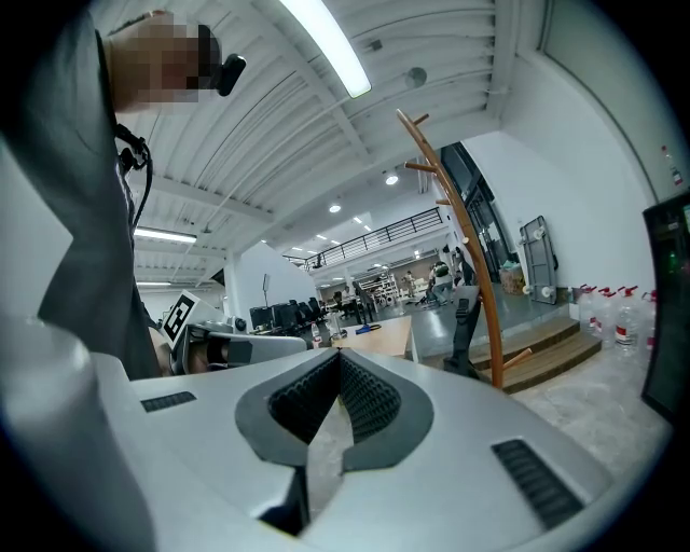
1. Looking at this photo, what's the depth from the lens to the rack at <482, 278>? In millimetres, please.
around 349 mm
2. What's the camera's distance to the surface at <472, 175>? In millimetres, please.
around 2993 mm
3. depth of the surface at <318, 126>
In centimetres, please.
around 138.7 cm
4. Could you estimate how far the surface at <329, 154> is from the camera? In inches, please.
around 71.3 in
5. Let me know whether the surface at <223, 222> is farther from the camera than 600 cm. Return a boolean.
false
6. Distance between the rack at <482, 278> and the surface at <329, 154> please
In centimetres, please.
around 218.6 cm
